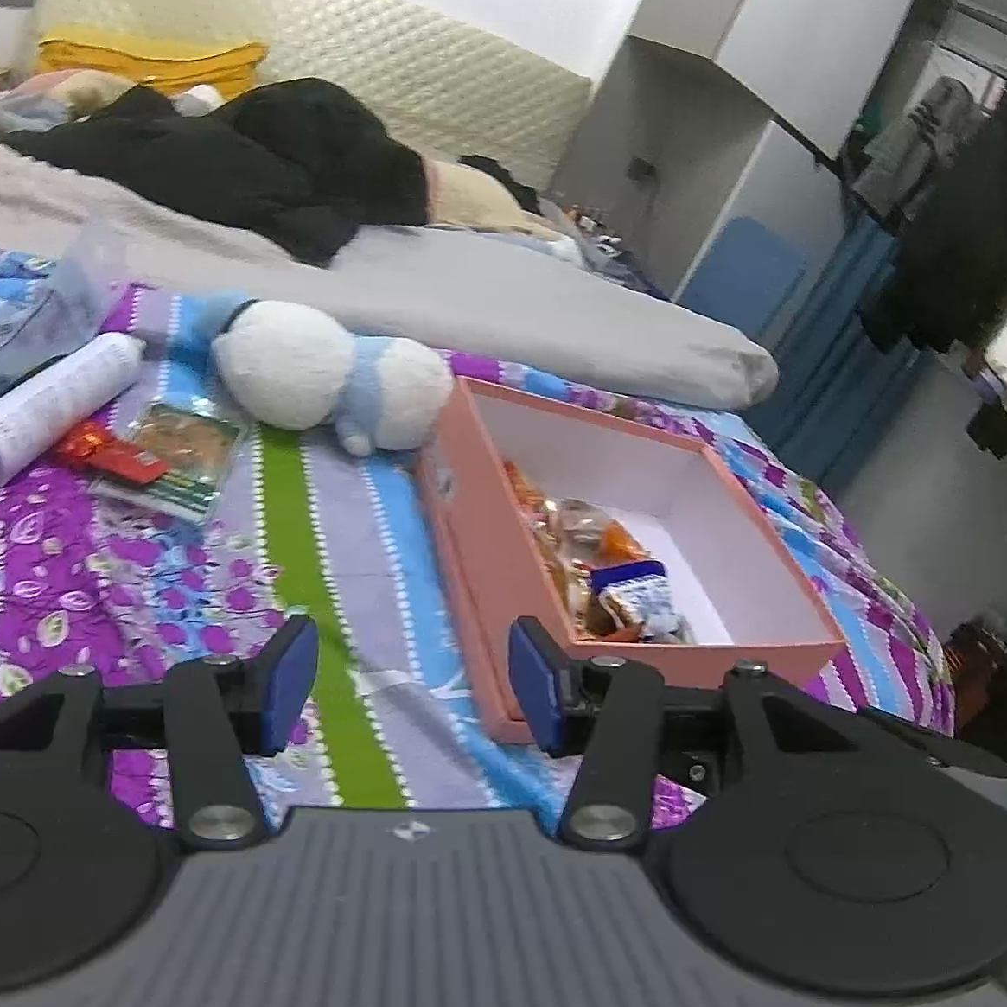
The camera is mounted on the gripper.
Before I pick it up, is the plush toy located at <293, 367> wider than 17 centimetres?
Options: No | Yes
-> No
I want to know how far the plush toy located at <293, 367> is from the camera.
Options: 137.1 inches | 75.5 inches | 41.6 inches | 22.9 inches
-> 22.9 inches
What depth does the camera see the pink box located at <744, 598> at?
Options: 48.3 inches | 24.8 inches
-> 24.8 inches
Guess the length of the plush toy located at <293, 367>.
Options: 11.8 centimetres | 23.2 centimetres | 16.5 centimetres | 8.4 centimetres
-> 23.2 centimetres
